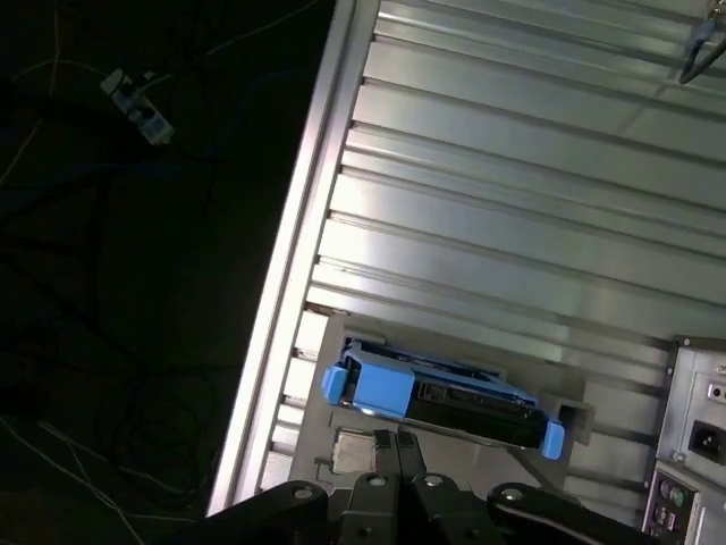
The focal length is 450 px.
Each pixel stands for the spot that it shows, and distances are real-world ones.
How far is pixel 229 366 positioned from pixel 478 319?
96.3cm

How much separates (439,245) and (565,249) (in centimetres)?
10.6

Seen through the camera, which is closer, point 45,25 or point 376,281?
point 376,281

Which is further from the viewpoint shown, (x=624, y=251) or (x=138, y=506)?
(x=138, y=506)

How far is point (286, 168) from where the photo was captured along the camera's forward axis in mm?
1231

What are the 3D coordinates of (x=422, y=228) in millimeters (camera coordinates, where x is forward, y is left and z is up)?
(379, -50, 42)

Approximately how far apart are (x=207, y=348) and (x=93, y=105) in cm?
73.8

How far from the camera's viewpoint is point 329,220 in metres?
0.379

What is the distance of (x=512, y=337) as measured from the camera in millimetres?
373

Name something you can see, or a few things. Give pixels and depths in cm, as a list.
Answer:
- floor [137, 285]: 120.8 cm

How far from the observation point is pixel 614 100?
15.06 inches

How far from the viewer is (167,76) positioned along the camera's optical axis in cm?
123.5

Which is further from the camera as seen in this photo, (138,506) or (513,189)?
(138,506)

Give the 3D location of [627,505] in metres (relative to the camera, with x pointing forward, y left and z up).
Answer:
(0.364, -0.218, -0.187)

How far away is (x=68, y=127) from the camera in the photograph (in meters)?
1.222

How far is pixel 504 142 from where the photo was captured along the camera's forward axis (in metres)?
0.382

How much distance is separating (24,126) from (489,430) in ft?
4.914

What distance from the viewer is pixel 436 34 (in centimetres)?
38.7
